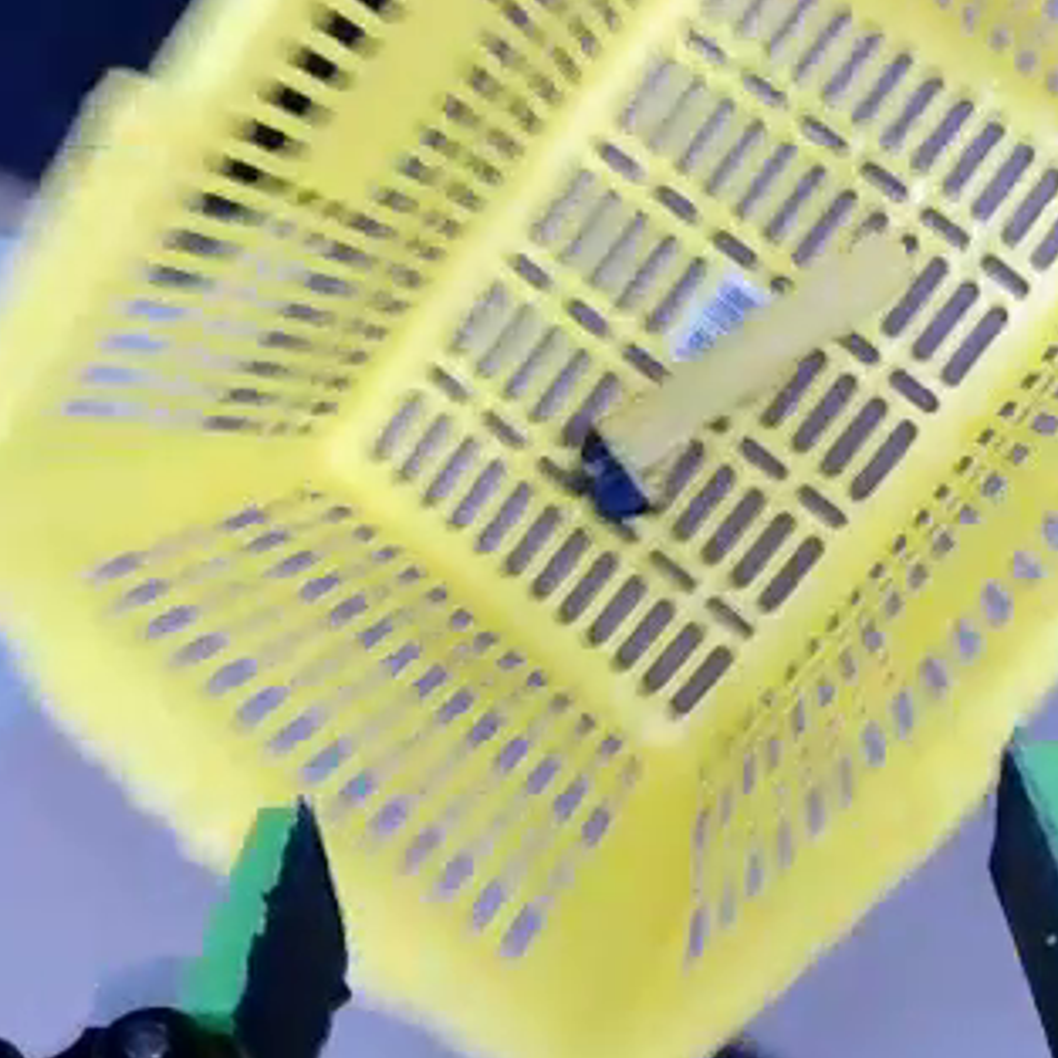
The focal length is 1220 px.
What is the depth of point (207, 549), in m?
0.377
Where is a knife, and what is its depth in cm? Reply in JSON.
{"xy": [735, 376], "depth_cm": 42.5}
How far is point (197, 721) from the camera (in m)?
0.307
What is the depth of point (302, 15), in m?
0.294
